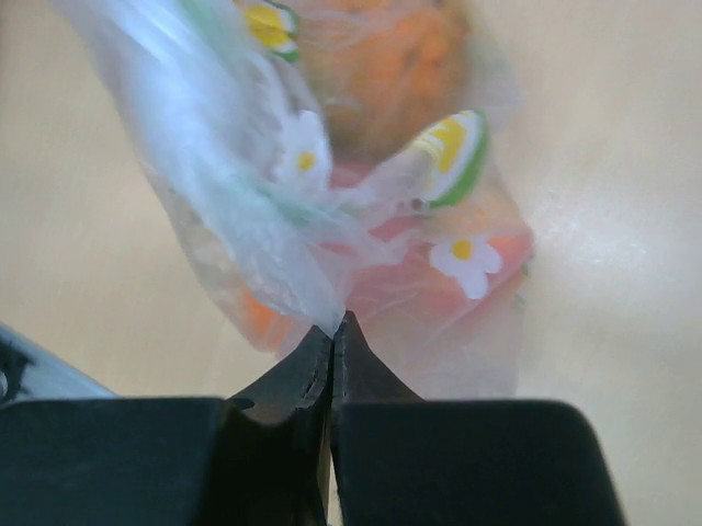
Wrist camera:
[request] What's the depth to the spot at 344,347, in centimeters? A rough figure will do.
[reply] The spot at 344,347 sits about 11 centimeters away.
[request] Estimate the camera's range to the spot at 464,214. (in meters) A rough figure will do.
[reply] Looks like 0.27 meters.
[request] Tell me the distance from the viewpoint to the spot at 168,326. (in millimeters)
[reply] I'd estimate 355 millimeters.
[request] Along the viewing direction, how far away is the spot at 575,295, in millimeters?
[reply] The camera is 277 millimeters from the spot at 575,295.
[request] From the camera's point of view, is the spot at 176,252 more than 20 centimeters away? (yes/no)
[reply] Yes.
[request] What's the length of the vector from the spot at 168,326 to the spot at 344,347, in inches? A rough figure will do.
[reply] Best guess: 11 inches.
